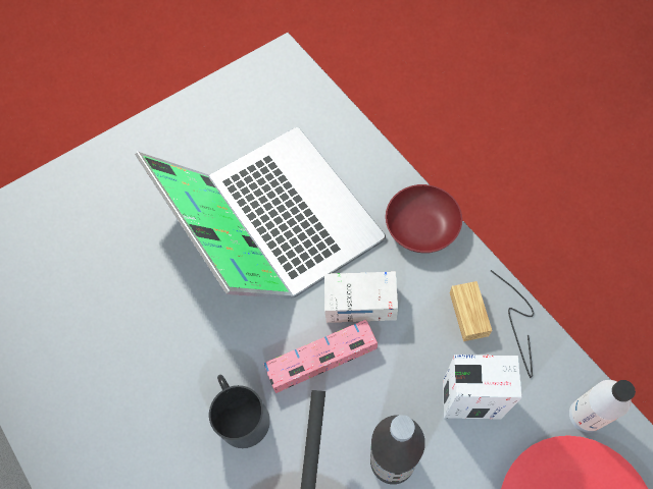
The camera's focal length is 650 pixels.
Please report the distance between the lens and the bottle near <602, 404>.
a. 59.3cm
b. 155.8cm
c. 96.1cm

c. 96.1cm

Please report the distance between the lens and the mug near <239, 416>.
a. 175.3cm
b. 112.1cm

b. 112.1cm

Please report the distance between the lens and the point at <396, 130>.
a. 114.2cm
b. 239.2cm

b. 239.2cm

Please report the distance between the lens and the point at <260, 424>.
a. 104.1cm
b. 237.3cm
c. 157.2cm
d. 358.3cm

a. 104.1cm

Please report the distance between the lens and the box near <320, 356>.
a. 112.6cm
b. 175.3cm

a. 112.6cm

